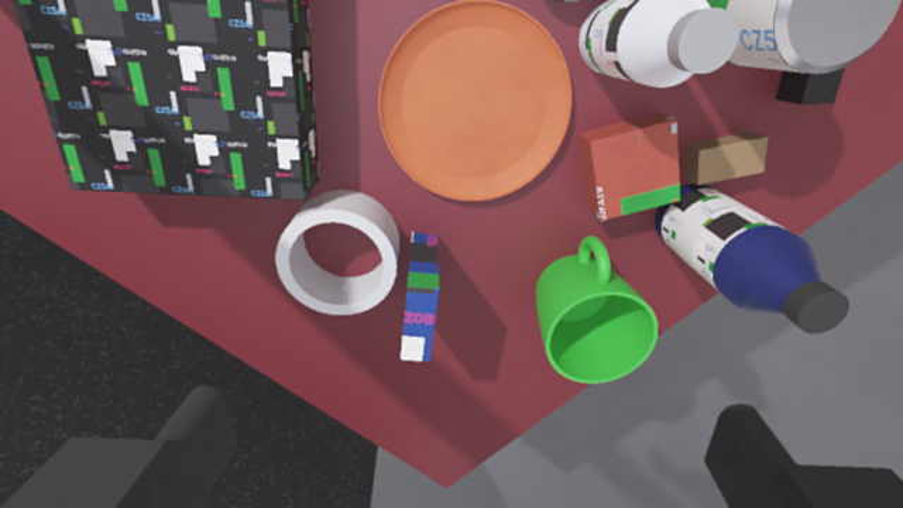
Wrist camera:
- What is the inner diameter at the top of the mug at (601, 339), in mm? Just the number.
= 85
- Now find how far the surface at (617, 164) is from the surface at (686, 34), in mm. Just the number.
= 137
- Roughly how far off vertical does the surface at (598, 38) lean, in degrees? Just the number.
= 0
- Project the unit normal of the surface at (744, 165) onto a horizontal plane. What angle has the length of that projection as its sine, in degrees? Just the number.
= 0
